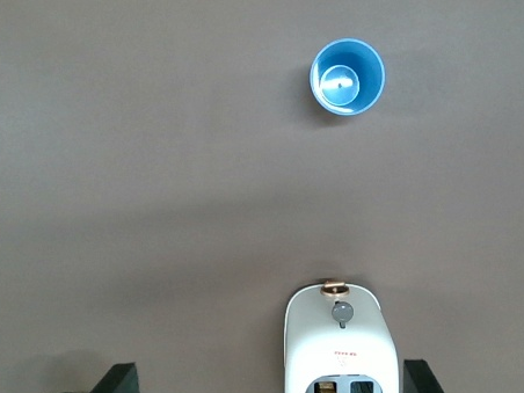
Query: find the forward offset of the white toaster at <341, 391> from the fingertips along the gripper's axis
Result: 32.6 cm
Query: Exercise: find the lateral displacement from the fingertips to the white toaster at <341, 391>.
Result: right 6.0 cm
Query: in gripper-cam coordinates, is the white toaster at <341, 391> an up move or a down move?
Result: down
